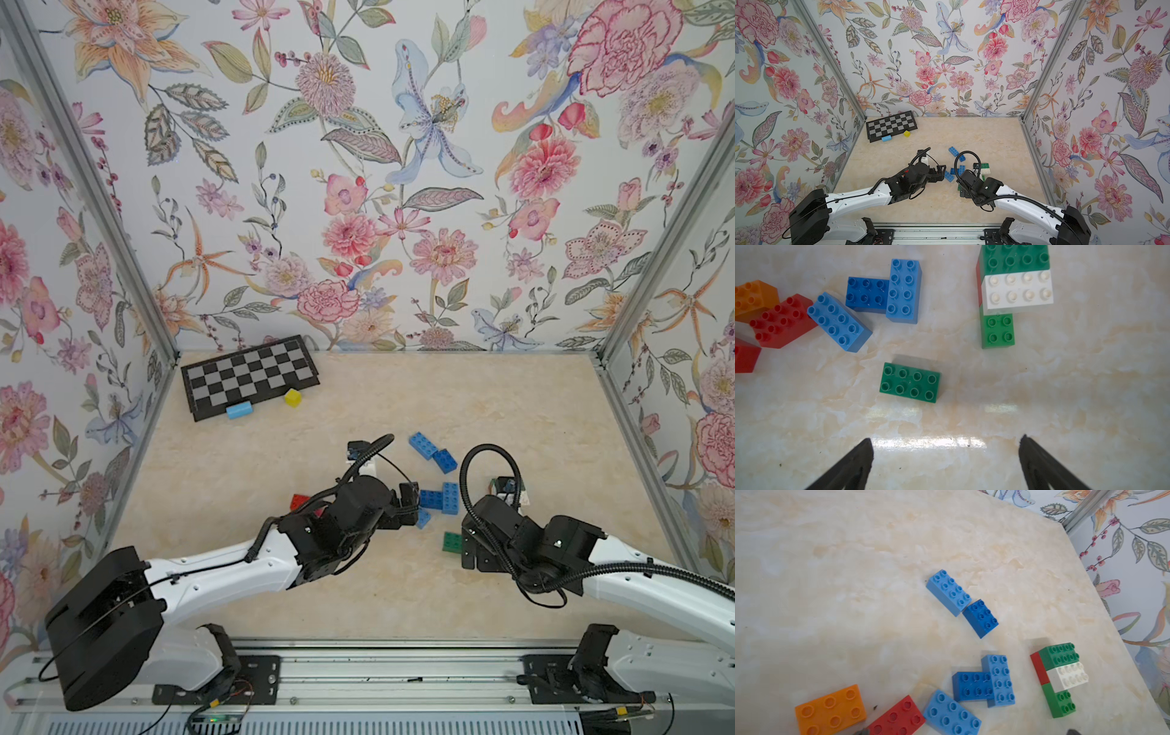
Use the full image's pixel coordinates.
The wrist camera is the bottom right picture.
1. Tell me how wide the orange brick located at column 831, row 714 is. A rough figure will do. Answer in a sentence.
For the orange brick located at column 831, row 714, the width is 31mm.
